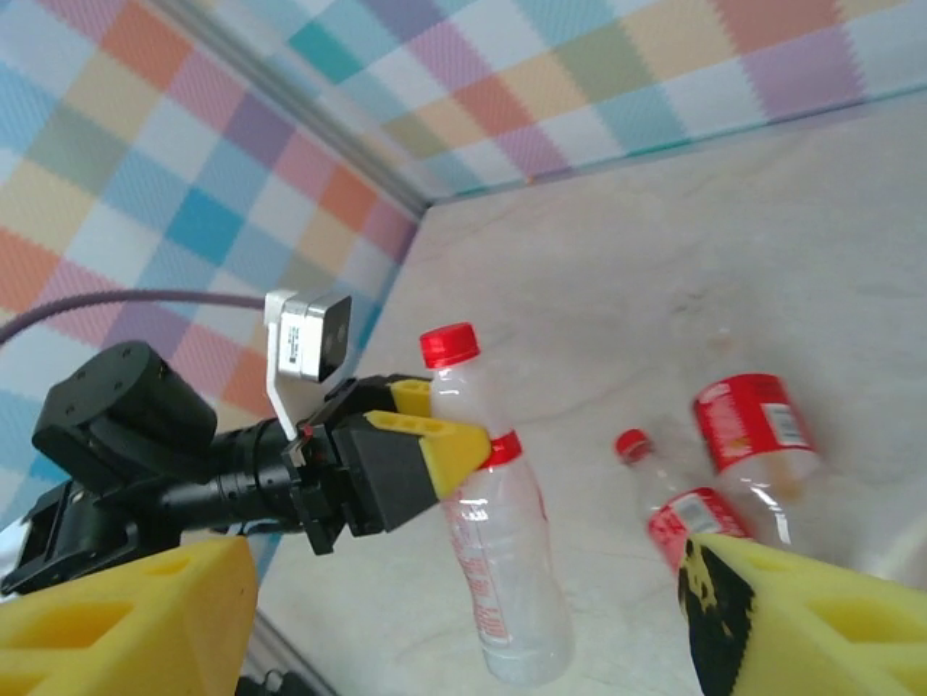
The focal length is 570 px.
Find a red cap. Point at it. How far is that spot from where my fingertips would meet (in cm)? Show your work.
Where the fingertips would meet: pixel (465, 564), depth ≈ 9.3 cm
Red cap: pixel (452, 344), depth ≈ 29.7 cm
Ahead = object depth - fingertip depth = 29.7 - 9.3 = 20.4 cm
Right of the fingertips ≈ -0.4 cm
Down from the fingertips ≈ -3.8 cm
Straight-line distance = sqrt(ahead^2 + right^2 + down^2) = sqrt(20.4^2 + (-0.4)^2 + (-3.8)^2) = 20.8 cm
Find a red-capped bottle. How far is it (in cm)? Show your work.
Location: (497, 518)
Edge pixels: (447, 518), (541, 492)
Apparent size = sqrt((541 - 447)^2 + (518 - 492)^2) = 98 px
True size ≈ 5.2 cm
Distance from the camera = focal length * true size / apparent size = 570 * 5.2 / 98 = 30.2 cm
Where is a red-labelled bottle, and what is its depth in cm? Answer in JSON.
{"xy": [677, 508], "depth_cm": 41.6}
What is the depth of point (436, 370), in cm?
30.1
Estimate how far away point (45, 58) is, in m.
0.693
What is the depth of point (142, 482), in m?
0.306
